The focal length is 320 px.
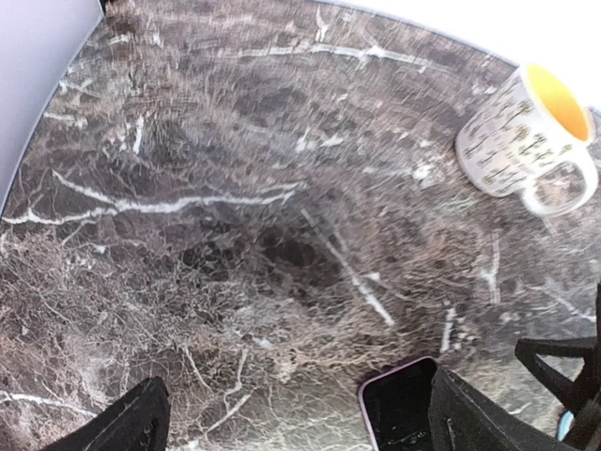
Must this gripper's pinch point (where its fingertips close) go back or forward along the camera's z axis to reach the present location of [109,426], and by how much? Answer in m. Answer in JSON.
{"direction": "back", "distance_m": 0.032}

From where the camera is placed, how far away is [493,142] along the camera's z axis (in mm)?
236

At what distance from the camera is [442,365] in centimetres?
23.2

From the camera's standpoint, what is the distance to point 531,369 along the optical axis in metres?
0.187

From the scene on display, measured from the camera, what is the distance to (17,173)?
237 millimetres

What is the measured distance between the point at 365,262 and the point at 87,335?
0.753 ft

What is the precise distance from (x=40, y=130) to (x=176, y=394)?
0.288m

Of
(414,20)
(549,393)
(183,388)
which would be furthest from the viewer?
(414,20)

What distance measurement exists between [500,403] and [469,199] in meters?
0.200

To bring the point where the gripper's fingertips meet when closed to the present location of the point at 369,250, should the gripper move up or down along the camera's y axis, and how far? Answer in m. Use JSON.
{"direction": "up", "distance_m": 0.035}

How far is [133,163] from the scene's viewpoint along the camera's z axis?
0.834ft

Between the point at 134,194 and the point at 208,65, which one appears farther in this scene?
the point at 208,65

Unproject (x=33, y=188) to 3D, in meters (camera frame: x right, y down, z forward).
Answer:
(-0.246, -0.036, 0.236)

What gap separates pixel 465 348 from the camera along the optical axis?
0.781ft

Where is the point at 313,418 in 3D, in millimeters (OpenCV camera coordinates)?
(15, 142, 210)

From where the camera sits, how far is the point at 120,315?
0.216m

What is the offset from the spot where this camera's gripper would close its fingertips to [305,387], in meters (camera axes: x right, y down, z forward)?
(0.007, 0.064, 0.125)

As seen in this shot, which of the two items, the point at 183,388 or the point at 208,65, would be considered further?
the point at 208,65

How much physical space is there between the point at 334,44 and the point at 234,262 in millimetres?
264

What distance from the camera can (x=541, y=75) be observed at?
209 mm

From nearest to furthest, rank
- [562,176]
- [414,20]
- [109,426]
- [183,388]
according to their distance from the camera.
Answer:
[109,426], [183,388], [562,176], [414,20]

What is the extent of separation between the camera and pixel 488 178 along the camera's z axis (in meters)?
0.262

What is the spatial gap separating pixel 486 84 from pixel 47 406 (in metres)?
0.590

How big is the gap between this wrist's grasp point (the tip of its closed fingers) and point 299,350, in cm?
13.8

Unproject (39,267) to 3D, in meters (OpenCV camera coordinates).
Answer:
(-0.217, 0.035, 0.216)

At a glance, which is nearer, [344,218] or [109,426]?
[109,426]

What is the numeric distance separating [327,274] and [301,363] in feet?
0.229
